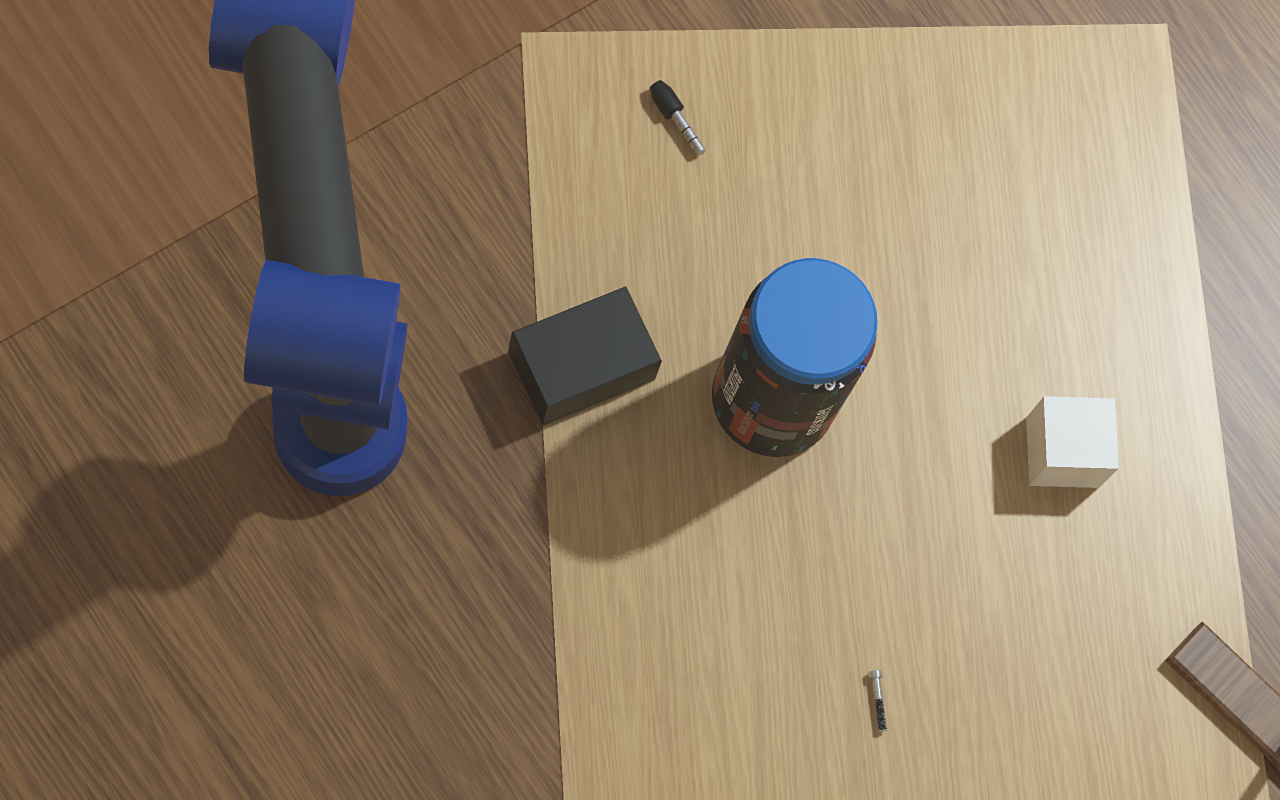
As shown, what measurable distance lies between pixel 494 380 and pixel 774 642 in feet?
0.715

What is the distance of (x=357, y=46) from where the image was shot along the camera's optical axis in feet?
8.480

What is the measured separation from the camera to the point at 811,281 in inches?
55.44

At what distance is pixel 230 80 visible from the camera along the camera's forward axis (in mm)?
2561

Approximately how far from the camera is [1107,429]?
1.514 m

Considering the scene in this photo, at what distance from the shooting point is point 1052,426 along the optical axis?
1.511 meters

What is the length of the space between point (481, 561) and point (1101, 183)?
0.440 meters

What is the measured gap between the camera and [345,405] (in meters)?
1.371

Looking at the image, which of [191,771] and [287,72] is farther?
[191,771]

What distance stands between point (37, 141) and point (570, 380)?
1.179 metres

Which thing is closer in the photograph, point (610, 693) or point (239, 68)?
point (239, 68)

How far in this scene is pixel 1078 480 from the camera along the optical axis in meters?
1.532

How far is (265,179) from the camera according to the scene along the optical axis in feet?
4.045

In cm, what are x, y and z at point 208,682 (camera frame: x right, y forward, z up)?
(-23.5, 146.0, -15.4)

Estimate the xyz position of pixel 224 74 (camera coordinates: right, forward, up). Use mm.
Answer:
(-398, 2562, 311)

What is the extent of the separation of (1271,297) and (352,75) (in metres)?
1.204

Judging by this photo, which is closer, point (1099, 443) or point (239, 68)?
point (239, 68)
